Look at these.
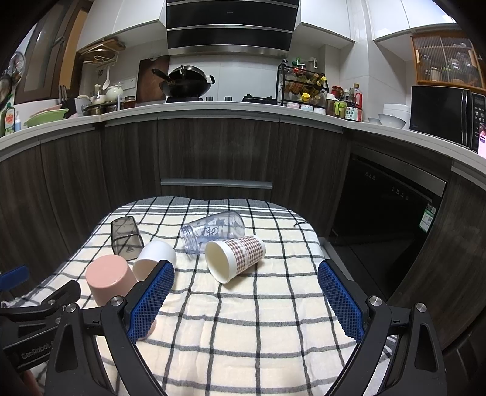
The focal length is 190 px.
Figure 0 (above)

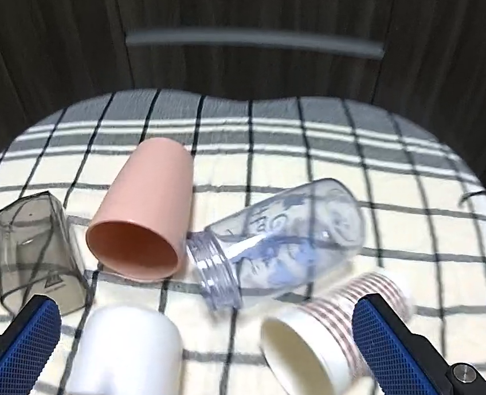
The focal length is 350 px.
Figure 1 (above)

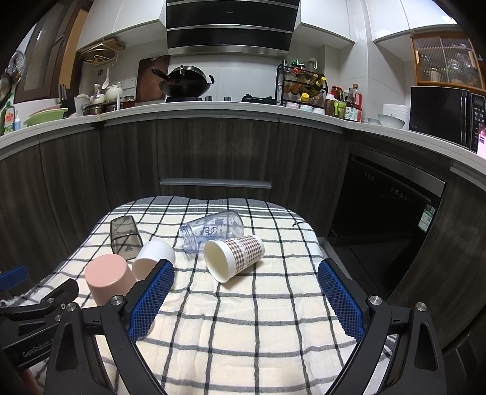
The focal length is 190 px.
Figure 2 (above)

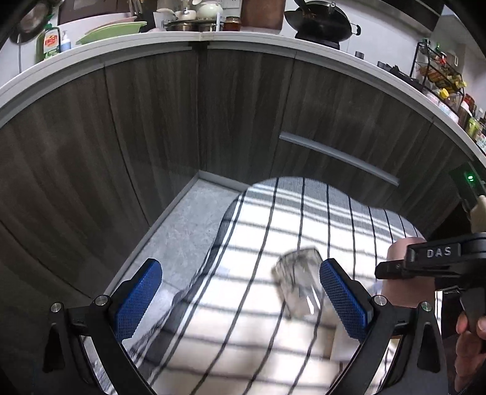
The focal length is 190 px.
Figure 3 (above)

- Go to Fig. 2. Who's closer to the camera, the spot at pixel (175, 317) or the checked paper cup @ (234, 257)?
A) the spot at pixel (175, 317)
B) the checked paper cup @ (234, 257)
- A
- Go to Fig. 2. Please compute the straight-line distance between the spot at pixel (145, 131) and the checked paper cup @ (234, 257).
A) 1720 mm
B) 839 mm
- B
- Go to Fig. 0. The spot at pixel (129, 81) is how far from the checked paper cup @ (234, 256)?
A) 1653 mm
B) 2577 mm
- A
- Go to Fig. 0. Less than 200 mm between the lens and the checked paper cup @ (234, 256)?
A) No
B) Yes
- A
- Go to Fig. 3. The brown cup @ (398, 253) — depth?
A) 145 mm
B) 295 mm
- A
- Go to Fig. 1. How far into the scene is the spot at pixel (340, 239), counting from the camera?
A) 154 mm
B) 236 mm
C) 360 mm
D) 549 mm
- B
